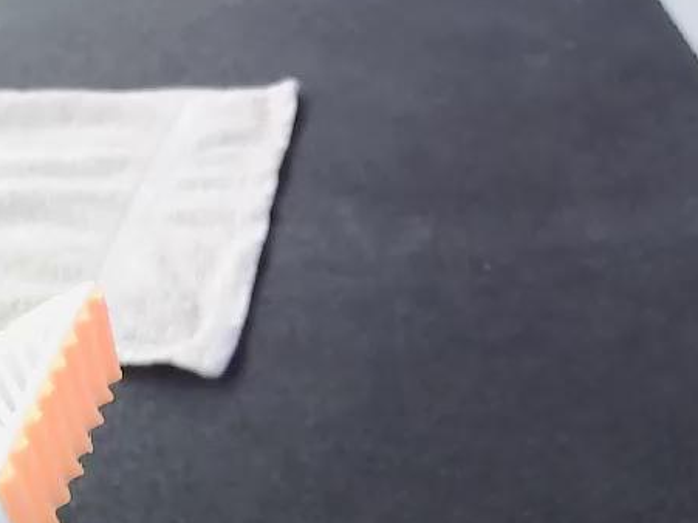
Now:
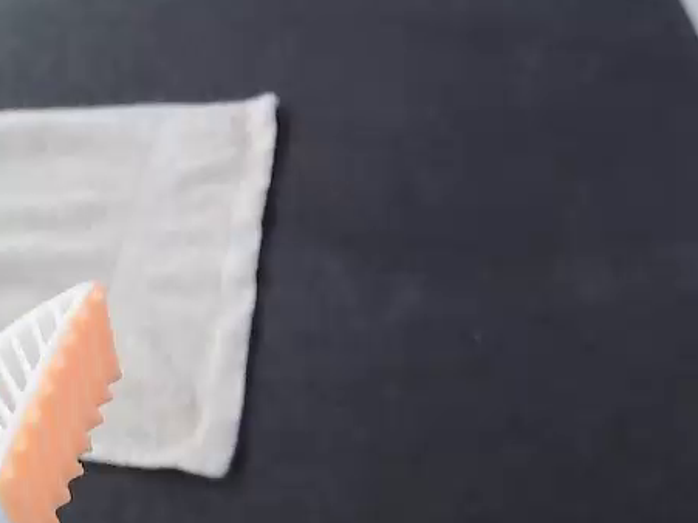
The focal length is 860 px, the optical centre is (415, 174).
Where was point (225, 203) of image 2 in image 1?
[242, 159]
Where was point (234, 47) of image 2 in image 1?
[258, 51]
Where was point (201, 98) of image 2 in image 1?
[225, 86]
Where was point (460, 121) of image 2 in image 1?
[470, 106]
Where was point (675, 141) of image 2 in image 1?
[675, 126]
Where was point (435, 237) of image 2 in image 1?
[444, 189]
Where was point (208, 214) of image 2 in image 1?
[225, 167]
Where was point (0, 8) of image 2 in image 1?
[34, 20]
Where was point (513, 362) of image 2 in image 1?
[519, 285]
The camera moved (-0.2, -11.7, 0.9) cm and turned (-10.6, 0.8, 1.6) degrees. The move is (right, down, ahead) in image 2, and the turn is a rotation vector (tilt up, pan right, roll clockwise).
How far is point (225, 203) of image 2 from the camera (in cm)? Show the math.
In image 1: (242, 159)
Lens distortion: small
Corrected for the turn = (242, 159) rotated by (10.6, -0.8, -1.6) degrees = (223, 2)
Shift in y = 2 - 203 = -201 px
Pixels from centre = 2 - 174 = -172 px
Depth = (focal length × move down - pixels from centre × move ahead) / shift = (860 × (-11.7) - (-172) × 0.9) / (-201) = (-10062 - (-154.8)) / (-201) = -9907.2 / (-201) = 49.3 cm
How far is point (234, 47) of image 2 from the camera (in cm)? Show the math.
In image 1: (258, 51)
Lens distortion: small
Corrected for the turn = (258, 51) rotated by (10.6, -0.8, -1.6) degrees = (232, -113)
Shift in y = -113 - 47 = -160 px
Pixels from centre = -113 - 174 = -287 px
Depth = (focal length × move down - pixels from centre × move ahead) / shift = (860 × (-11.7) - (-287) × 0.9) / (-160) = (-10062 - (-258.3)) / (-160) = -9803.7 / (-160) = 61.3 cm
